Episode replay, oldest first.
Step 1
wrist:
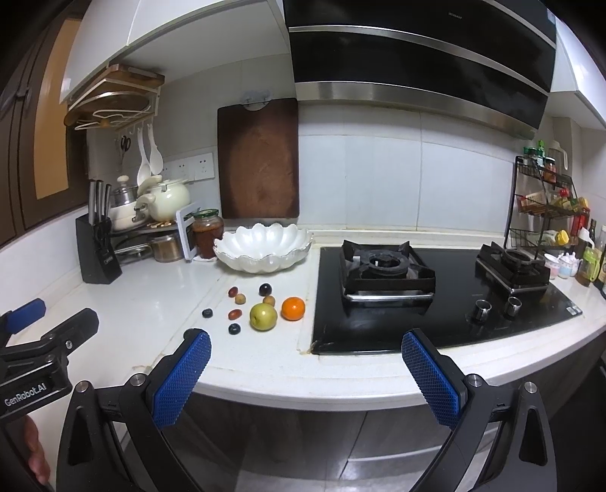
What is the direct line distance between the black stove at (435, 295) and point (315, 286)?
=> about 27.9 cm
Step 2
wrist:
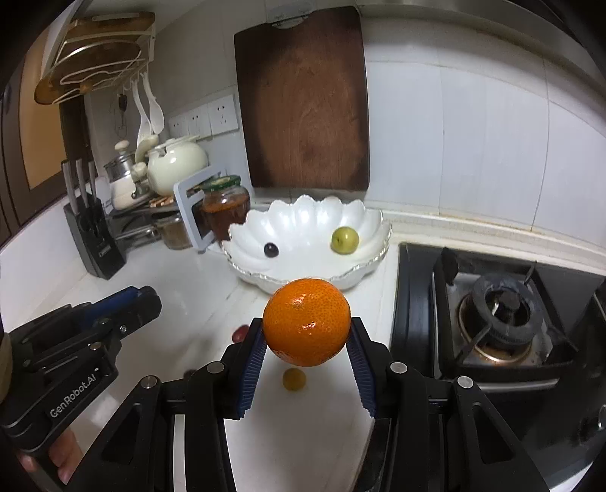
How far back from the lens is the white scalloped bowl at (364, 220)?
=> about 44.3 cm
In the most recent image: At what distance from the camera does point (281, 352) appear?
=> about 10.2 cm
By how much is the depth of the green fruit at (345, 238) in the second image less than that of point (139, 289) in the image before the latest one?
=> 14.0 cm
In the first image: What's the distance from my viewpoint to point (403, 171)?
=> about 67.7 cm
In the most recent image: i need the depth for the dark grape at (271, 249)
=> about 42.2 cm
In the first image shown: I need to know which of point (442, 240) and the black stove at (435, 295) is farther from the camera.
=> point (442, 240)
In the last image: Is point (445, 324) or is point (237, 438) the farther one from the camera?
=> point (445, 324)
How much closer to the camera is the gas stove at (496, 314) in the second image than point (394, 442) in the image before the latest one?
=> 14.2 cm
